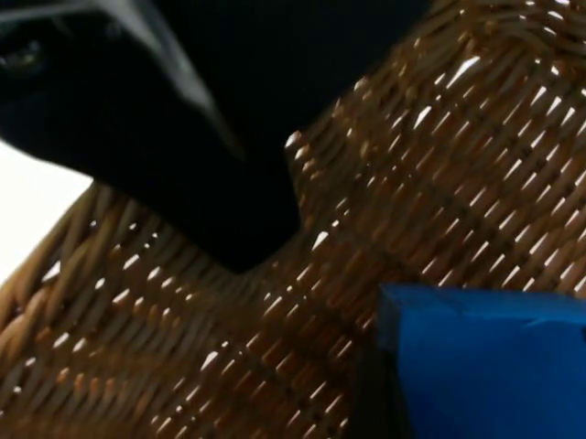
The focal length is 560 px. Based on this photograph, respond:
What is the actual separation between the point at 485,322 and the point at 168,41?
76 millimetres

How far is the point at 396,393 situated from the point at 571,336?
0.038 metres

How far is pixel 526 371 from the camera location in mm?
106

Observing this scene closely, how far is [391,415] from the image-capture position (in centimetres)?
8.7

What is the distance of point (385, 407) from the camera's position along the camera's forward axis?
89 mm

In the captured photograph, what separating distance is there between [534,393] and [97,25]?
0.099 meters

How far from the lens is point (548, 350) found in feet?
0.348

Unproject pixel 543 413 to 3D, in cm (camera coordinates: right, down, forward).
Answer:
(4.8, 3.4, 10.7)

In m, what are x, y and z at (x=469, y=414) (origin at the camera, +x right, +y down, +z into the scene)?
(0.034, 0.034, 0.107)

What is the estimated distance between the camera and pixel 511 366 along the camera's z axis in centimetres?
10.6

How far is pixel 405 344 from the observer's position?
107 millimetres

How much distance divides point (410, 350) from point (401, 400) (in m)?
0.016

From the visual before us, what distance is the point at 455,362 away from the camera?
0.106m

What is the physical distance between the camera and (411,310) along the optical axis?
108mm

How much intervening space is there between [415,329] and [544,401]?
1.08 inches

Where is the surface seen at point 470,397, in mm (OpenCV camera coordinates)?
(34, 31, 107)

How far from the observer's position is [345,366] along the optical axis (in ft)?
0.543
